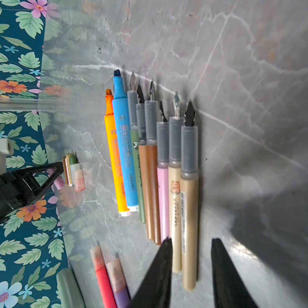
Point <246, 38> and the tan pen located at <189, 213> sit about 10 centimetres from each other.
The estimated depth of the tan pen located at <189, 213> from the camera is 11 centimetres.
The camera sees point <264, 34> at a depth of 7 centimetres.
